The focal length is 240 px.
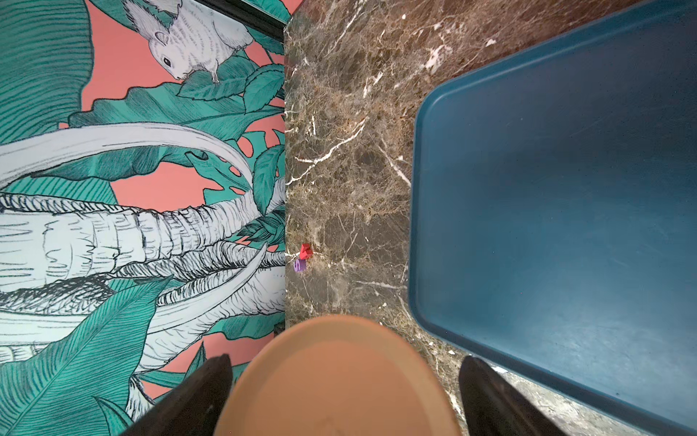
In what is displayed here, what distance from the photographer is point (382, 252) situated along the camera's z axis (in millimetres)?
359

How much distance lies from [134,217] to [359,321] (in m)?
0.552

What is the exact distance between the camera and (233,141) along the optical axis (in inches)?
22.62

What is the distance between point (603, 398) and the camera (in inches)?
7.33

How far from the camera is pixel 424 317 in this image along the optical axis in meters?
0.303

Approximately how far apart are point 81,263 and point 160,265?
0.111 metres

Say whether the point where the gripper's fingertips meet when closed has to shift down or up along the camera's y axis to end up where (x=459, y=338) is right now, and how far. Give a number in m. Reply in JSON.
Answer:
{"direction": "down", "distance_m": 0.067}

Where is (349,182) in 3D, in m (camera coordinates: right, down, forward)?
(0.007, -0.065, 0.413)

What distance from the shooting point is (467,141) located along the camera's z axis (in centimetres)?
26.0

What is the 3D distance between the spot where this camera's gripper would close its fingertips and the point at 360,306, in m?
0.311

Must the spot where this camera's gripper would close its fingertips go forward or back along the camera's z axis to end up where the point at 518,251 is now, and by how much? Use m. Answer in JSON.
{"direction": "forward", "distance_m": 0.130}

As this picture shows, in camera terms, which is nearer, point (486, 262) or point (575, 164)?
point (575, 164)

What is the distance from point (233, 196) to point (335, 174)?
282mm

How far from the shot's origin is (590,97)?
0.188m

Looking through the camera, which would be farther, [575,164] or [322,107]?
[322,107]

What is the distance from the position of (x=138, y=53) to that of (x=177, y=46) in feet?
0.234

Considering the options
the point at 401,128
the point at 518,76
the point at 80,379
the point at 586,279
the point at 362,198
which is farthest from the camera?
the point at 80,379

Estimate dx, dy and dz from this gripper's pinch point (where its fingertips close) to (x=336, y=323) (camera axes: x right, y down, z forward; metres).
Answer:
(-0.004, -0.015, 0.000)

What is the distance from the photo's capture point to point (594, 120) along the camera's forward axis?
186mm

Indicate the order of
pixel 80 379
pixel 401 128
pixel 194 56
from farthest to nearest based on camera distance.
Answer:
pixel 194 56, pixel 80 379, pixel 401 128

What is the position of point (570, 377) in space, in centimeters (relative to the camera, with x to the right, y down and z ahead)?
(18.5, 11.7, 20.0)

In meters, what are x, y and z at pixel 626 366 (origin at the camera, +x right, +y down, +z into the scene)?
(0.204, 0.096, 0.177)

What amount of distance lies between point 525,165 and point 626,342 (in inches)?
5.61

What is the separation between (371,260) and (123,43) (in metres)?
0.585

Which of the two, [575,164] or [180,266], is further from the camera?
[180,266]

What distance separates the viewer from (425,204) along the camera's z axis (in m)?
0.299

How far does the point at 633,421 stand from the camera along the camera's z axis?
172 mm
